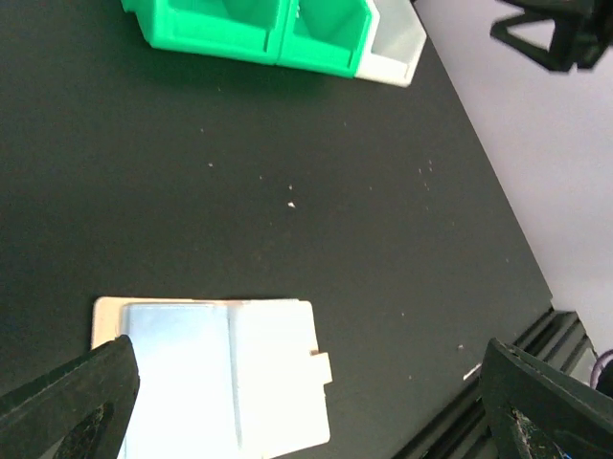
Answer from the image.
distance from camera to the point at (398, 208)? No need to be exact. 44 centimeters.
Give me the depth of the point at (561, 227). No need to be exact. 67 centimeters.
What's the depth of the point at (91, 199) in this frame? No need to be exact. 24 centimeters.
please estimate depth for the point at (128, 353)
No need to be exact. 9 centimeters.
What distance separates the point at (135, 109) from the camera? No need to be exact. 28 centimeters.
does the point at (203, 231) sit further than 20 centimeters away from the lens
Answer yes or no. Yes.
More than 40 centimeters between the camera and the point at (345, 424)? Answer yes or no. No.
Tell me how far it is between the point at (398, 208) and the point at (128, 353). No need to be exact. 39 centimeters.
